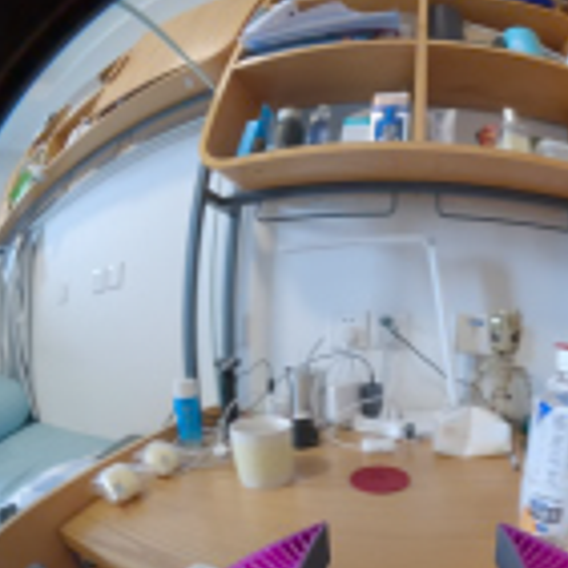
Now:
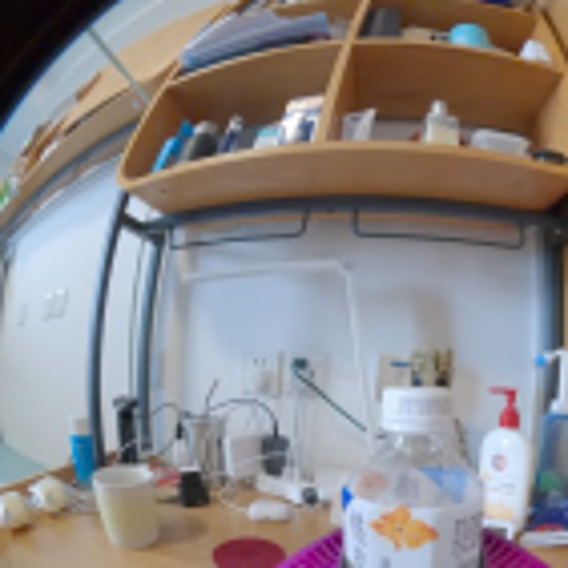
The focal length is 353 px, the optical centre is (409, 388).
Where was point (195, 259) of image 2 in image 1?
[275, 232]
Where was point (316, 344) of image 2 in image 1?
[398, 305]
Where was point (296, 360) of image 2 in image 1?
[381, 319]
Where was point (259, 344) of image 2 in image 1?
[347, 305]
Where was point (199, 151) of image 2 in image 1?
[290, 135]
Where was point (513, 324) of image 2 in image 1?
[561, 290]
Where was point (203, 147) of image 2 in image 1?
[292, 131]
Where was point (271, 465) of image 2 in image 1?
[369, 408]
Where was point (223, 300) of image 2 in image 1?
[309, 267]
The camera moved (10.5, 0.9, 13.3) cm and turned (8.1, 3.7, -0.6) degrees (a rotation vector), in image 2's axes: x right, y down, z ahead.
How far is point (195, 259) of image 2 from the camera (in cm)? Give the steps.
Same point in image 1: (275, 232)
Lens distortion: too large to triangulate
Estimated depth: about 63.1 cm
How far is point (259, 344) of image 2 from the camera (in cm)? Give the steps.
Same point in image 1: (347, 305)
Lens distortion: too large to triangulate
Estimated depth: about 64.3 cm
